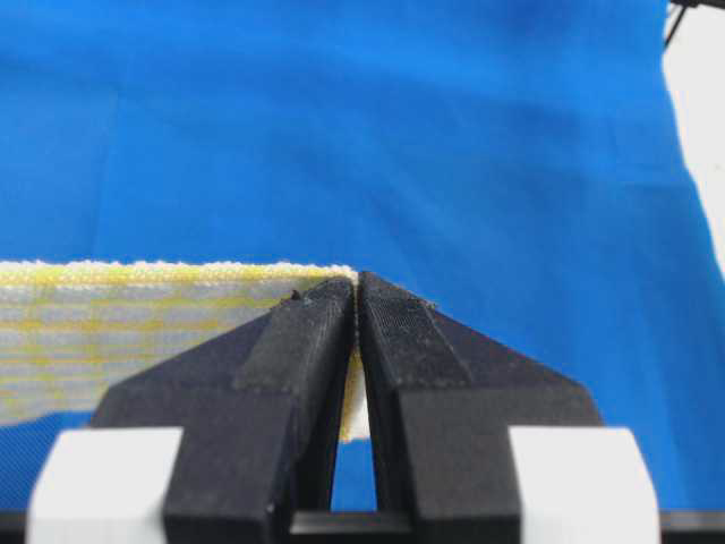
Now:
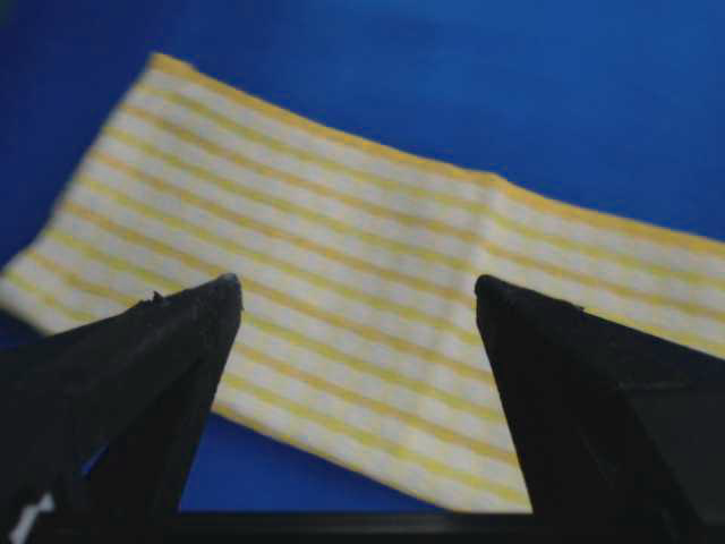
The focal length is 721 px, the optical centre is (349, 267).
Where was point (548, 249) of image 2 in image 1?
out of view
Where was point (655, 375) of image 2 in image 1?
on the gripper
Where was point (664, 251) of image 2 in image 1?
out of view
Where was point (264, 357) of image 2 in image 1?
out of view
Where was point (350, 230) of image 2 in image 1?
out of view
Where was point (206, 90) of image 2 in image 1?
out of view
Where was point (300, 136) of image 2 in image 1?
out of view
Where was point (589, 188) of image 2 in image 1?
out of view
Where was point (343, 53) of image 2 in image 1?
out of view
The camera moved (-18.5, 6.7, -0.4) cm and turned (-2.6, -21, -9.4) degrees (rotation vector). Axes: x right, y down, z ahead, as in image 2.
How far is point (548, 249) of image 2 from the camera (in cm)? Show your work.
Same point in image 1: out of view, so can't triangulate
Estimated depth ~ 29.8 cm
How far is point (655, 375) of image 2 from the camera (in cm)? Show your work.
Same point in image 1: it moves with the camera, so can't triangulate
Estimated depth ~ 9.8 cm
